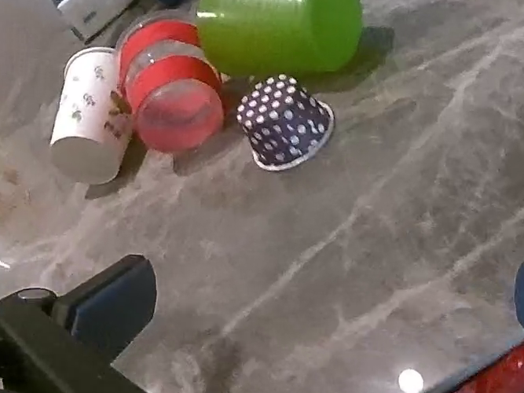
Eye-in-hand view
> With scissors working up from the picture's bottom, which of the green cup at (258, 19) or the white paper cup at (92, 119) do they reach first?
The white paper cup.
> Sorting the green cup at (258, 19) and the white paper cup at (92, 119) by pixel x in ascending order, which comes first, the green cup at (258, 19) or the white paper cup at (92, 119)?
The white paper cup.
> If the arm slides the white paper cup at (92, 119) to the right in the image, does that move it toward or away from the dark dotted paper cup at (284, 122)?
Toward.
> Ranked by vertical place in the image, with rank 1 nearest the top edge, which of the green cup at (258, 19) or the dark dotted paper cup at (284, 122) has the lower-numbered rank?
The green cup.
